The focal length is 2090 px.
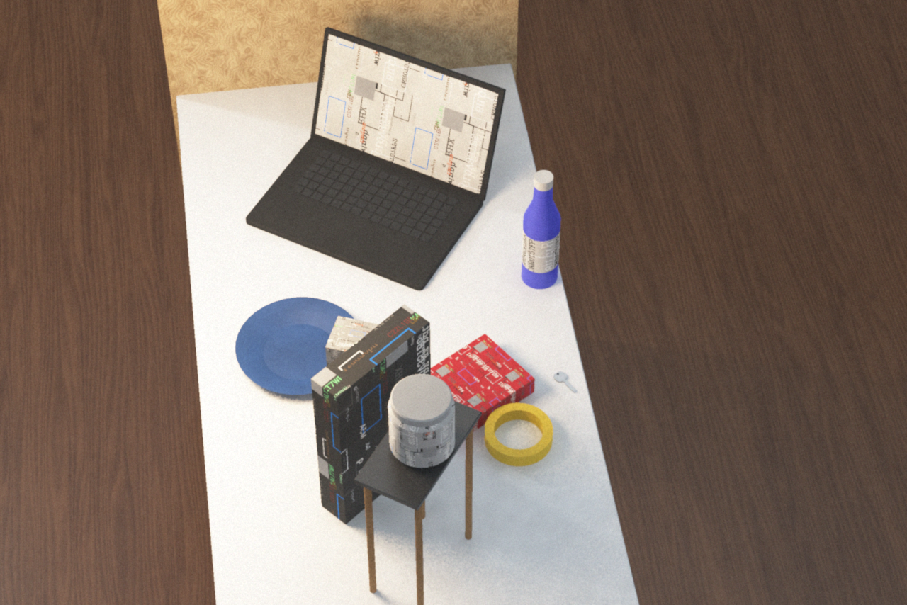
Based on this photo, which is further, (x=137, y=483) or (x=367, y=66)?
(x=137, y=483)

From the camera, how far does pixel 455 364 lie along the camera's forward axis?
3.276 metres

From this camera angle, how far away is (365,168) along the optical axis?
11.785 feet

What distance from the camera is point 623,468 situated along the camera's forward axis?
4.131 m

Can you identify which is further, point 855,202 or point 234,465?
point 855,202

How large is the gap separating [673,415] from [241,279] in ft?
3.746

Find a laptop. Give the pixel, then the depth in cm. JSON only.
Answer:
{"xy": [386, 162], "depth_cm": 359.7}

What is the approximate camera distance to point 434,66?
136.90 inches

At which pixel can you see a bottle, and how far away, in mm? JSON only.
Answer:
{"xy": [541, 235], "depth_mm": 3328}

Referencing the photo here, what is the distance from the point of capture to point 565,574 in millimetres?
3056

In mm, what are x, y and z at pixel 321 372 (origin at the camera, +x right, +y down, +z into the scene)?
(-184, 97, 2918)

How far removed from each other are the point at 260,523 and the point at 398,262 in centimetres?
55.3

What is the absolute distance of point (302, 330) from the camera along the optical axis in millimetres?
3361

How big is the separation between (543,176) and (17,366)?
150.2 centimetres

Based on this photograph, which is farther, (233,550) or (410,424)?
(233,550)

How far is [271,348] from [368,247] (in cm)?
25.9

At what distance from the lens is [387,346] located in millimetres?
2949

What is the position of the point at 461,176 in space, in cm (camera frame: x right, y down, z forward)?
(1.4, -21.3, 354.1)

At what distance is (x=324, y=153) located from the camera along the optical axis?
3616 millimetres
